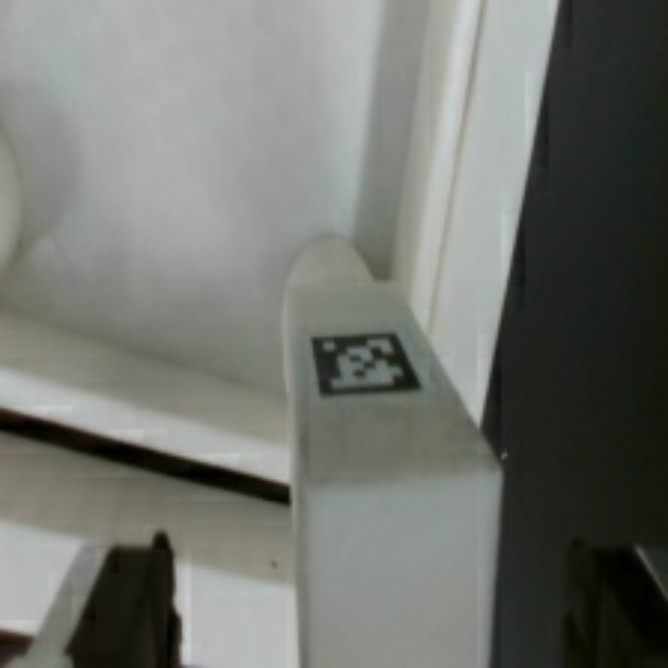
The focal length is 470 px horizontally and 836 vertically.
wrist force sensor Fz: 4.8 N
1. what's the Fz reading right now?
4.8 N
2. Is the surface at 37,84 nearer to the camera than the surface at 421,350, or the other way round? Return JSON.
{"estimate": "surface at 421,350"}
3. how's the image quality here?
Soft and blurry, with compression artifacts.
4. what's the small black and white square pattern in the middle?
It's a fiducial marker, like an AprilTag.
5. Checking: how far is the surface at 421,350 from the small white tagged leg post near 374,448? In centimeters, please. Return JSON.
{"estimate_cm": 3.1}
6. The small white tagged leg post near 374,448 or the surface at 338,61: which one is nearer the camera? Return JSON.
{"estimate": "small white tagged leg post near 374,448"}
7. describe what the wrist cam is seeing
A white block-shaped part with a square marker on it stands in front of white panels with raised edges, with a dark area on the right and dark gripper fingers at the bottom corners.
